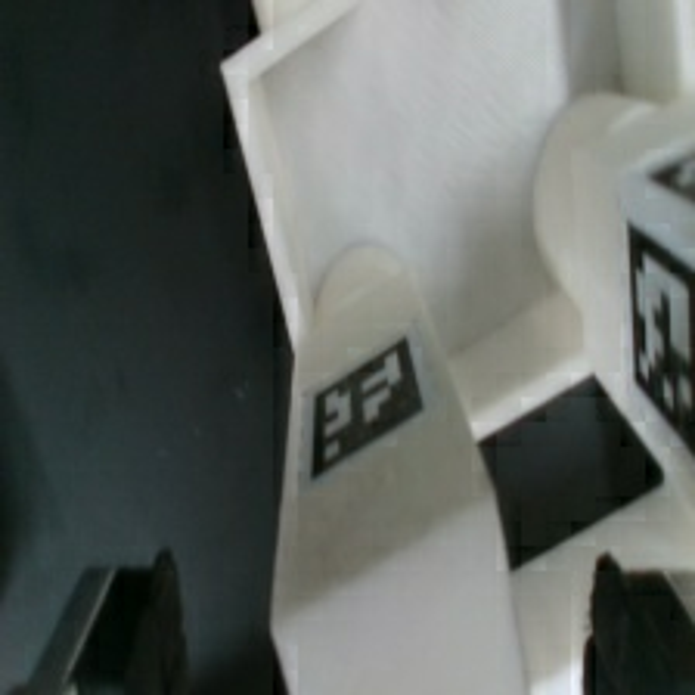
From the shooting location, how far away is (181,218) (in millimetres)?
142

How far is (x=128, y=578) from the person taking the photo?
0.08 metres

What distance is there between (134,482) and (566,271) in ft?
0.44

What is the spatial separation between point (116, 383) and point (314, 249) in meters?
0.07

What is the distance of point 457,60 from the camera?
13.6 cm

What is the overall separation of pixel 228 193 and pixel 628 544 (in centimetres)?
14.1

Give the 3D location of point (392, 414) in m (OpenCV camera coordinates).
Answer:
(0.007, 0.007, 0.085)

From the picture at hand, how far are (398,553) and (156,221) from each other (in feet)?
0.35

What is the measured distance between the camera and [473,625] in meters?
0.07

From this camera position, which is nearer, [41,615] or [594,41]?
[594,41]

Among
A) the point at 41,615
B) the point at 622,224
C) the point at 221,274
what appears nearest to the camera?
the point at 622,224

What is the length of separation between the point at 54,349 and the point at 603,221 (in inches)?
5.95

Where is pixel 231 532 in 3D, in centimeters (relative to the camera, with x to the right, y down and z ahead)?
(-4.0, 3.6, 16.3)

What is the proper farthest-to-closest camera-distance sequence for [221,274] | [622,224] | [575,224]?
[221,274] → [575,224] → [622,224]

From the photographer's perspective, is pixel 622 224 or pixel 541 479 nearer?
pixel 622 224

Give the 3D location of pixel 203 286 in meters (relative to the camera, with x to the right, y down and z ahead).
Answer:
(-0.045, -0.009, 0.146)

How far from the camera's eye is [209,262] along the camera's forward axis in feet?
0.47

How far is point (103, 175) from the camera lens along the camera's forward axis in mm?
139

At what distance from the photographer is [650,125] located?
108 mm

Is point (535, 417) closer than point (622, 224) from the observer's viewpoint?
No

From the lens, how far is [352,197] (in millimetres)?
142

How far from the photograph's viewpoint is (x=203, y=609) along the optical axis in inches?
6.61
